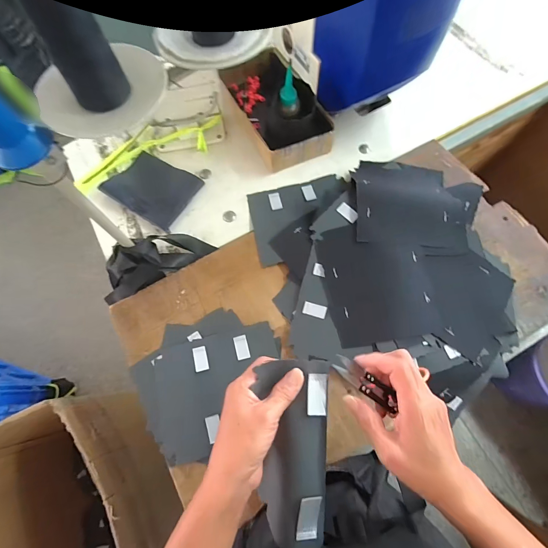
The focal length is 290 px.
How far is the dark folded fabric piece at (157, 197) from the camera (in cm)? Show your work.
Opposite edges: (98, 187), (168, 232)
Physical size: about 16.8 cm
Apparent size = sqrt((168 - 98)^2 + (232 - 187)^2) = 83 px
Depth = focal length * physical size / apparent size = 290 * 16.8 / 83 = 58.7 cm
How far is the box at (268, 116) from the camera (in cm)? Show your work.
Opposite edges: (253, 58), (311, 160)
Physical size: about 23.8 cm
Apparent size = sqrt((311 - 253)^2 + (160 - 58)^2) = 117 px
Depth = focal length * physical size / apparent size = 290 * 23.8 / 117 = 59.0 cm
